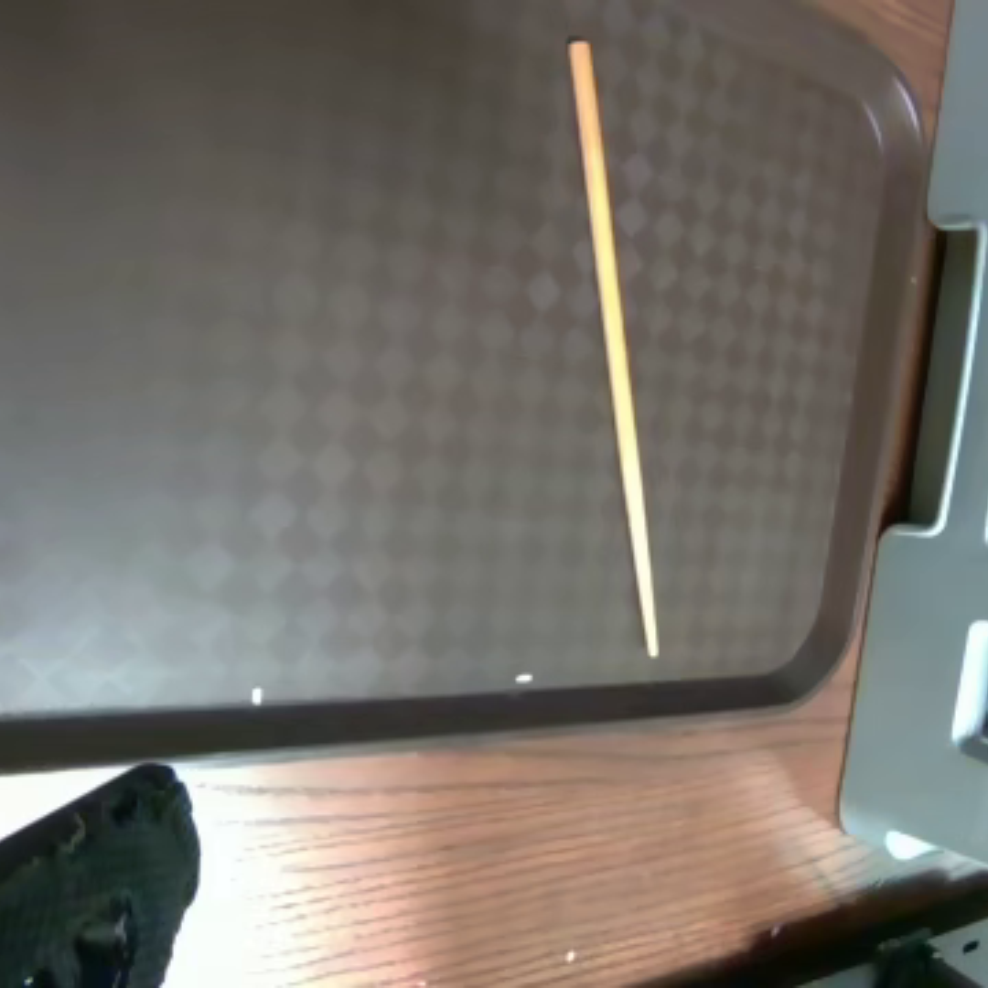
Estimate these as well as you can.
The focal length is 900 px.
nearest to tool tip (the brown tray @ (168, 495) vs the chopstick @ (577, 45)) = The brown tray
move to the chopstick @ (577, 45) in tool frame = 0.8 cm to the left, 7.7 cm up, 29.4 cm forward
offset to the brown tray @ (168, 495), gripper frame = 13.2 cm to the left, 4.8 cm down, 17.4 cm forward
